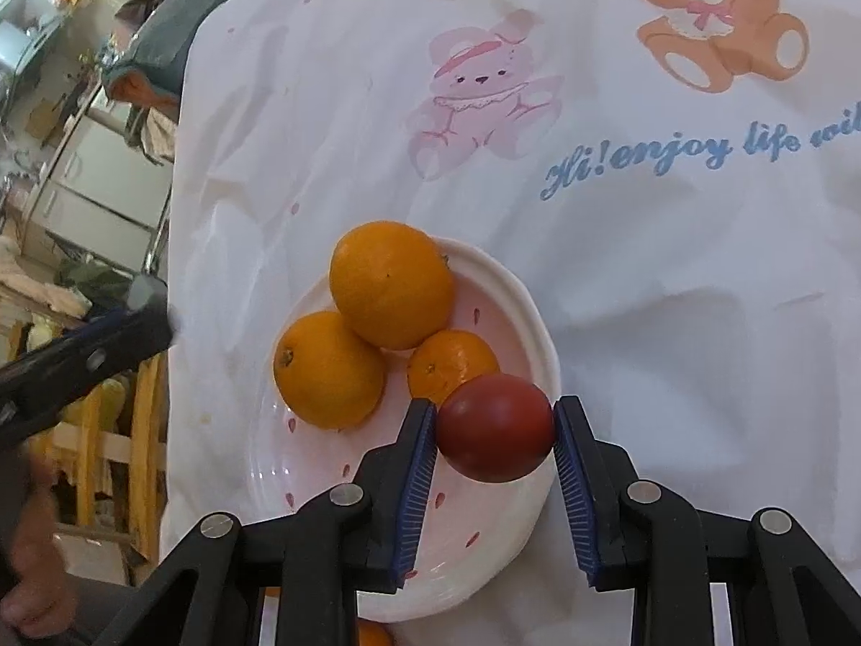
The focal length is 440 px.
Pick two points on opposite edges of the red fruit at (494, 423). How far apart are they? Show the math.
Physical span ≈ 2.9 cm
Edges: (494, 373), (494, 482)
Span in the image = 482 - 373 = 109 px
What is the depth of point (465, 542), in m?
0.175
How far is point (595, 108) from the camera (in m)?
0.207
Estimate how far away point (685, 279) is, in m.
0.164
